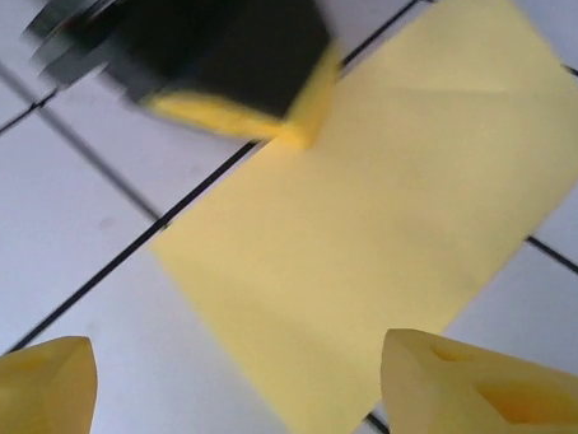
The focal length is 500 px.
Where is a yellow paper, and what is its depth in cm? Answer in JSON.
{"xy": [460, 134], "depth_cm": 23.6}
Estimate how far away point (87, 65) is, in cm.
14.9
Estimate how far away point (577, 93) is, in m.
0.244
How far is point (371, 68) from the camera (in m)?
0.262
